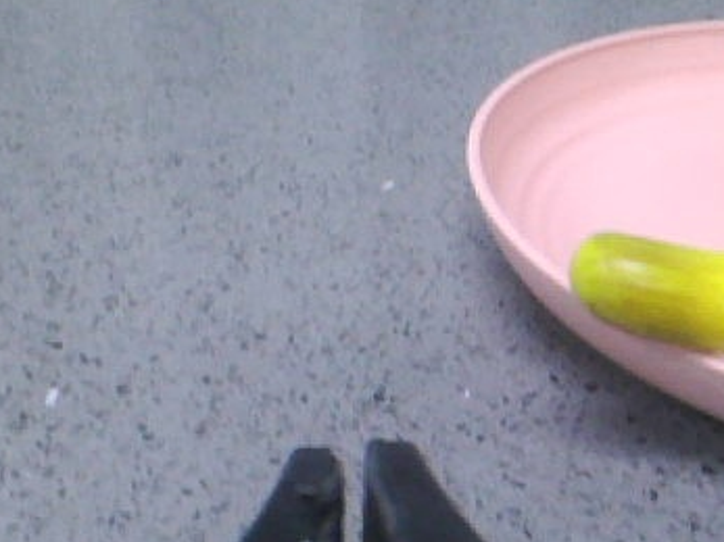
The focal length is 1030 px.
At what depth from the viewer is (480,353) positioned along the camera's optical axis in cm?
22.7

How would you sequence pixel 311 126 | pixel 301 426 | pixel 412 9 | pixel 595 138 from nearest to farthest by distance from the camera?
pixel 301 426, pixel 595 138, pixel 311 126, pixel 412 9

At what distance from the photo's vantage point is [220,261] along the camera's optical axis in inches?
10.19

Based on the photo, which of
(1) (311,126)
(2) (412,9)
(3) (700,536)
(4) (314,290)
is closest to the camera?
(3) (700,536)

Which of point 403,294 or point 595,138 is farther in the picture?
point 595,138

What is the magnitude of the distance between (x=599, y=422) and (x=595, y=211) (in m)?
0.081

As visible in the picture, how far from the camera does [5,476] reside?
7.61 inches

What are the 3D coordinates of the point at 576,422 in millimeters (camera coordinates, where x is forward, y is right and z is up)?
(209, 43, -31)

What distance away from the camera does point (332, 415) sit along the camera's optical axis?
0.209m

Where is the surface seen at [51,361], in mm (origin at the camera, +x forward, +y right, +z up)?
(223, -68, -20)

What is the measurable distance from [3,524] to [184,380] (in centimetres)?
4.9

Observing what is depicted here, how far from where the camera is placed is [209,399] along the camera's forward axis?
0.699 feet

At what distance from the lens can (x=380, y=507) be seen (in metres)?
0.095

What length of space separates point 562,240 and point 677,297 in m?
0.087

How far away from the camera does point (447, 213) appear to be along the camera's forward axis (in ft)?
0.924

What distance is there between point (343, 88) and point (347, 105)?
1.5cm

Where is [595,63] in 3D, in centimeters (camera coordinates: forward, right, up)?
(31.0, 7.0, 6.2)

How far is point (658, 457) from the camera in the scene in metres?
0.201

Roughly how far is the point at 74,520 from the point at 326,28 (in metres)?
0.271

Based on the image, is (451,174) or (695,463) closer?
(695,463)

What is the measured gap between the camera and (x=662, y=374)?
0.611ft

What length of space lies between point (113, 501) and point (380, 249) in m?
0.104
